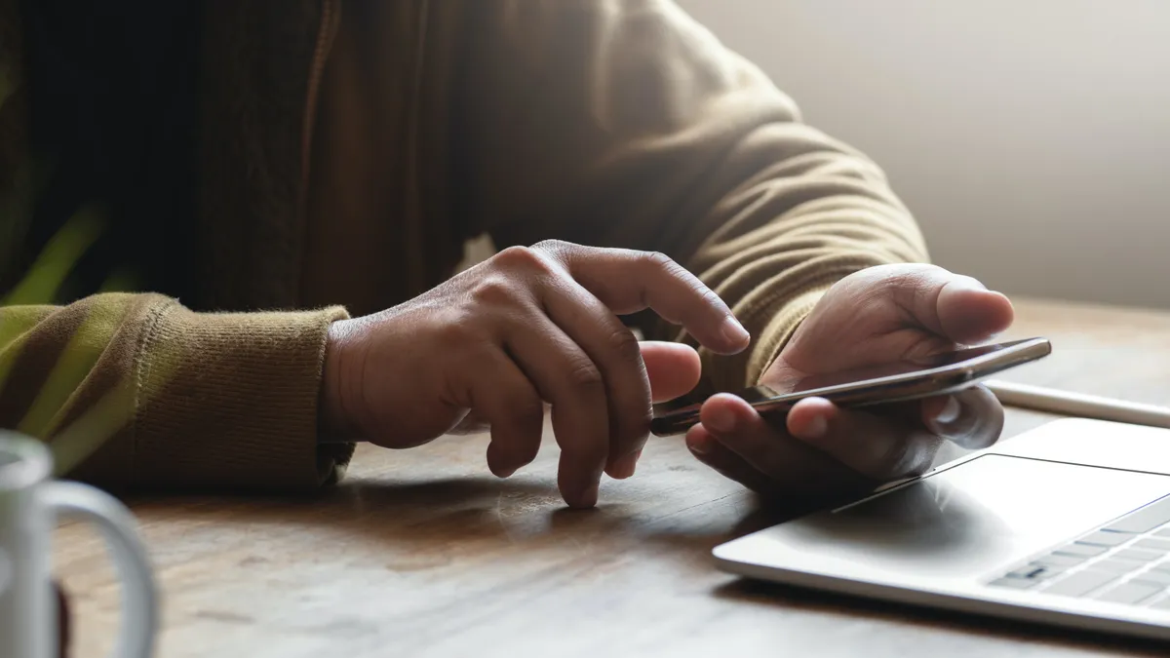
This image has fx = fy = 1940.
Question: Please tell me how long the smartphone at pixel (872, 384) is. Measure in centimetres.
Answer: around 14.0 centimeters

